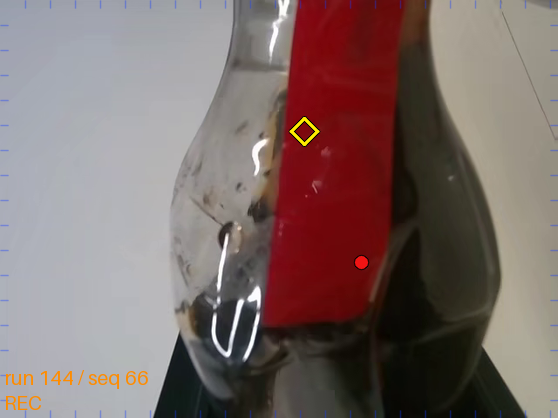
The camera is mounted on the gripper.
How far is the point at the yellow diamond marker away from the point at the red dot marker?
Just about 4.6 cm.
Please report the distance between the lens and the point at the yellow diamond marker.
Close to 10.9 cm.
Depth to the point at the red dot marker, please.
I'd say 9.0 cm.
